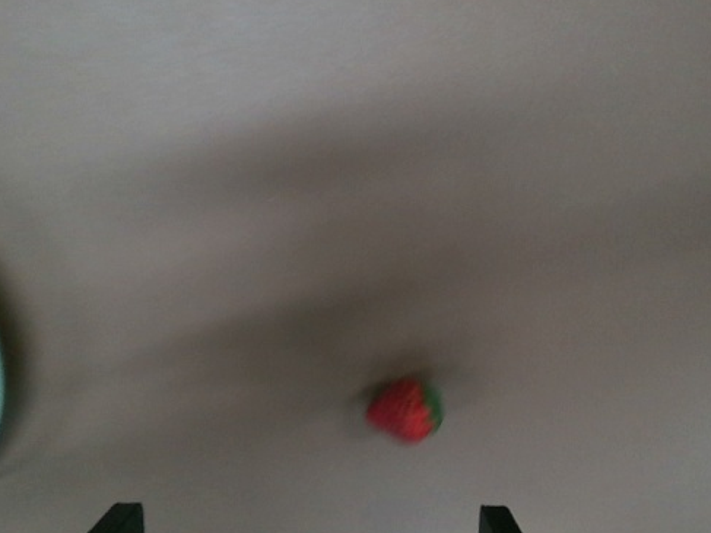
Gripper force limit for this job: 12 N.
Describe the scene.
A red strawberry with a green top lies on a plain greyish surface crossed by soft shadows. Two dark gripper tips show at the bottom edge, and a sliver of something teal is cut off at the left edge.

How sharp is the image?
The image is dim and somewhat blurry.

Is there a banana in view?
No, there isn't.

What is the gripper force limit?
12 N

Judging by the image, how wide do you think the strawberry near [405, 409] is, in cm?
The strawberry near [405, 409]: about 3.9cm.

